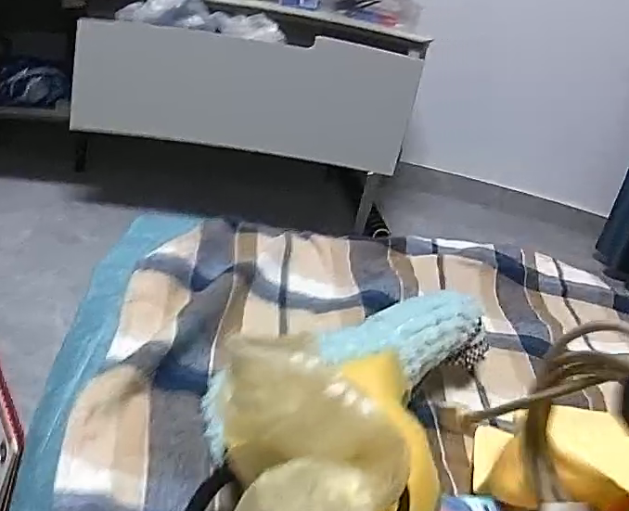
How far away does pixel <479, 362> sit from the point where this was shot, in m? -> 0.399
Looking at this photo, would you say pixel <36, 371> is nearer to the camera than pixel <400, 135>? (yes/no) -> Yes.
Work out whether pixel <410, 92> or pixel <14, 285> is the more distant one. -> pixel <410, 92>
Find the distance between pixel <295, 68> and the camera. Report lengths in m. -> 1.187
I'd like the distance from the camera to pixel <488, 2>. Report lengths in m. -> 1.610
